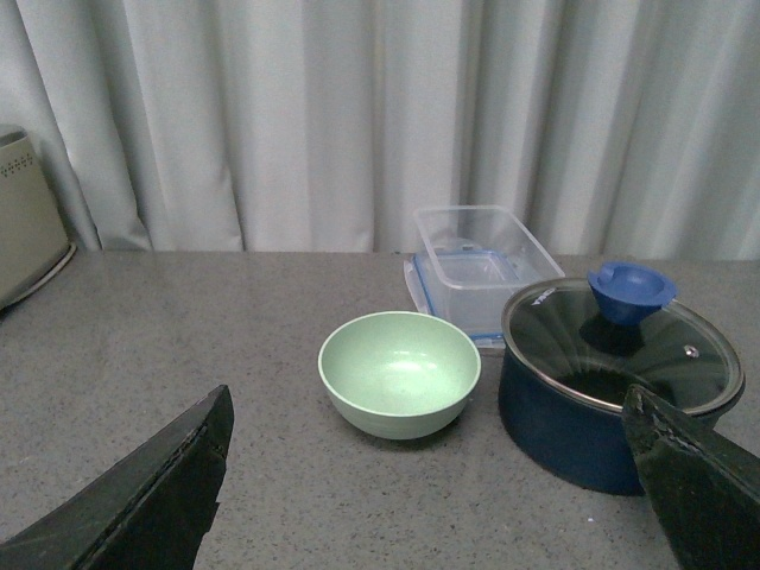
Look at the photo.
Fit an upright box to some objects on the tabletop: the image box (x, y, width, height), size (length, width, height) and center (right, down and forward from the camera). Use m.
1. light green bowl: [318, 311, 163, 128]; [0.133, 0.131, 0.059]; [0.018, 0.088, 0.416] m

